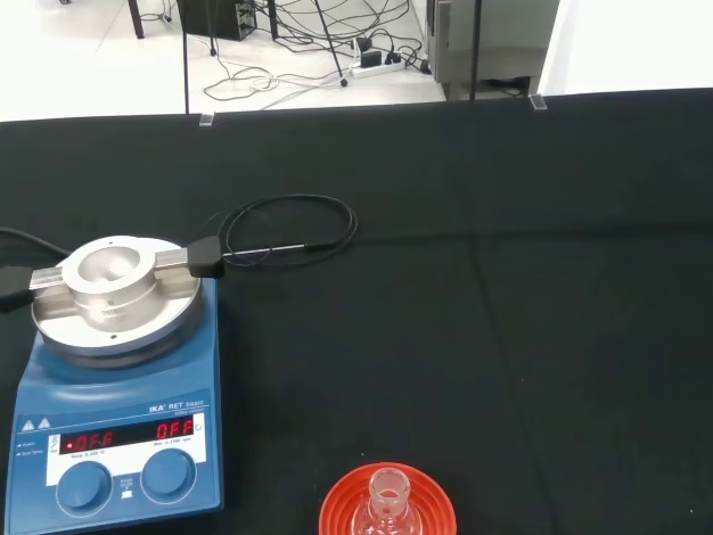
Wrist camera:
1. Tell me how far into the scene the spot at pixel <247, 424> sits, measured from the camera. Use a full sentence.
The range from the camera to the spot at pixel <247, 424> is 60.9 centimetres.
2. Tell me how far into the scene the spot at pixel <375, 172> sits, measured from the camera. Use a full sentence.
The range from the camera to the spot at pixel <375, 172> is 91.5 centimetres.
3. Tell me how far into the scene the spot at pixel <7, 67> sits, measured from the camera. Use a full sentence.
The range from the camera to the spot at pixel <7, 67> is 282.4 centimetres.
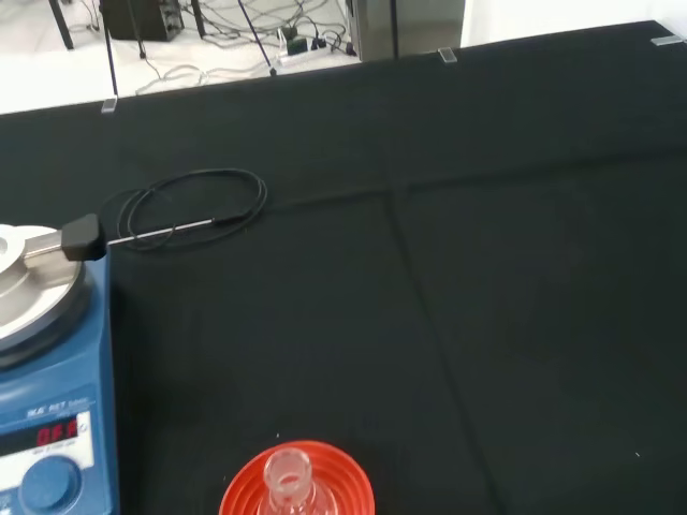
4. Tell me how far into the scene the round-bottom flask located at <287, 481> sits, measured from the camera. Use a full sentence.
The range from the camera to the round-bottom flask located at <287, 481> is 36.7 centimetres.
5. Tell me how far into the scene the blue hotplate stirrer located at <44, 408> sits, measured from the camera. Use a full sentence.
The range from the camera to the blue hotplate stirrer located at <44, 408> is 46.9 centimetres.
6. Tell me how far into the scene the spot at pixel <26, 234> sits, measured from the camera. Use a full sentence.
The range from the camera to the spot at pixel <26, 234> is 53.7 centimetres.
